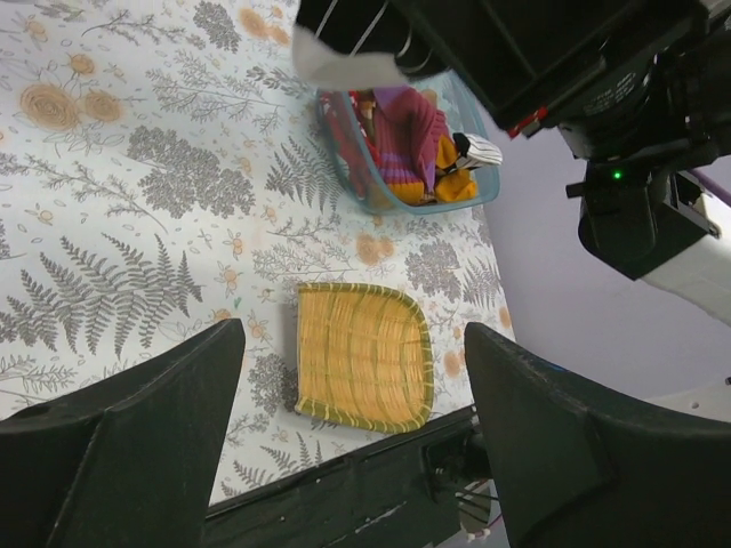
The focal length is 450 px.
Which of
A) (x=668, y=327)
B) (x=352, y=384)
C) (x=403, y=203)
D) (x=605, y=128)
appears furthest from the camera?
(x=668, y=327)

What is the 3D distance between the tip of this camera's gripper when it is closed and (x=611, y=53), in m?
0.169

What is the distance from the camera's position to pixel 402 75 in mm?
206

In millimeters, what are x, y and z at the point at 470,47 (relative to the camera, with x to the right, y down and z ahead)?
(48, -98, 189)

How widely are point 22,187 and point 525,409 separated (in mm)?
378

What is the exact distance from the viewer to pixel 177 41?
460mm

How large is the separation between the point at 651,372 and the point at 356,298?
0.540 m

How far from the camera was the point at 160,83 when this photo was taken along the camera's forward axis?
432 mm

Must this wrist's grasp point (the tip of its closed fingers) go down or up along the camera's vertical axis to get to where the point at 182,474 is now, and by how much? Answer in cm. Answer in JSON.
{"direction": "down", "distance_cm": 2.6}

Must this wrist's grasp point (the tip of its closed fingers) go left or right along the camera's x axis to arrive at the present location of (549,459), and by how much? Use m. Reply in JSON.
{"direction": "right", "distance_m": 0.036}

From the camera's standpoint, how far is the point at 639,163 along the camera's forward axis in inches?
10.80

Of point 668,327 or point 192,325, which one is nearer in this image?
point 192,325

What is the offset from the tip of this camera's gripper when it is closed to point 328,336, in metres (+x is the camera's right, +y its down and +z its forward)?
(-0.029, 0.044, 0.330)

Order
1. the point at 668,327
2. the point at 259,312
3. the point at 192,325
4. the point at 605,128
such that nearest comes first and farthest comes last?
the point at 605,128 → the point at 192,325 → the point at 259,312 → the point at 668,327

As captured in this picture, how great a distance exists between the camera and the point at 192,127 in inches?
17.59

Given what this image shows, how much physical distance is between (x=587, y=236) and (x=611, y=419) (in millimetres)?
272

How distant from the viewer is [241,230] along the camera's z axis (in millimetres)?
457

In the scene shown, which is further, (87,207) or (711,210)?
(87,207)

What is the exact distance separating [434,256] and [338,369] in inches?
11.70

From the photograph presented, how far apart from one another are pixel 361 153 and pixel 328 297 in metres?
0.172

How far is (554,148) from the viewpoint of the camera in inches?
32.74

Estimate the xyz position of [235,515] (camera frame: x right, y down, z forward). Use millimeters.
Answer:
(-102, 201, 377)

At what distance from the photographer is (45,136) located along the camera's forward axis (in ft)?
1.136

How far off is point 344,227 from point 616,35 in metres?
0.402

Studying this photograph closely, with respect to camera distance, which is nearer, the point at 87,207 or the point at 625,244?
the point at 625,244

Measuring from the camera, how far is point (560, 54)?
0.629ft

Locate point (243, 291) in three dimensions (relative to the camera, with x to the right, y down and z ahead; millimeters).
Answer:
(-110, 13, 440)
